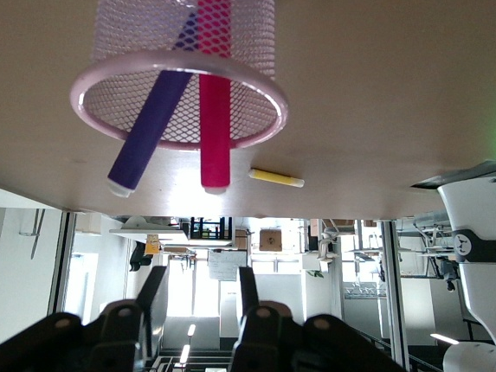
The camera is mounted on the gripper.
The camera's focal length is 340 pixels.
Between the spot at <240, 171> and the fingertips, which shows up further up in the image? The spot at <240, 171>.
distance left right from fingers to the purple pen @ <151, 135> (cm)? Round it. Left by 2 cm.
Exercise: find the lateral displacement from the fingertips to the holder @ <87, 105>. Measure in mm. Left by 47 mm.
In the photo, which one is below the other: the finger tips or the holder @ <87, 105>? The finger tips.
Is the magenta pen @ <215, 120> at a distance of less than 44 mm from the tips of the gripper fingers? No.
